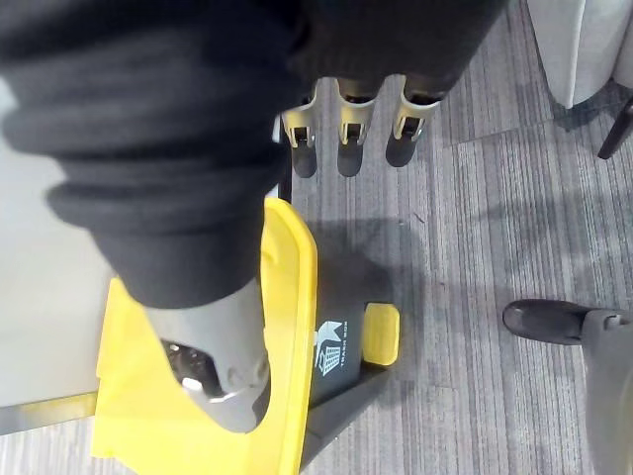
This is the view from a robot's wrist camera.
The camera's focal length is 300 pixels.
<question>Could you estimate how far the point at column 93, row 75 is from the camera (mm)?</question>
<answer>39</answer>
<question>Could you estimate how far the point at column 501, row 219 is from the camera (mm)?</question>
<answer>556</answer>
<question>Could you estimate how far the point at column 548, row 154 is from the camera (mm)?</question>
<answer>532</answer>
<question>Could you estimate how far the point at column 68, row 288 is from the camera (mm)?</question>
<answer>419</answer>
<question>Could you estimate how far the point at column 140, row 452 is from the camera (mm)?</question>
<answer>327</answer>
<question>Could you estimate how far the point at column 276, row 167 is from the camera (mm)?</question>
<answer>60</answer>
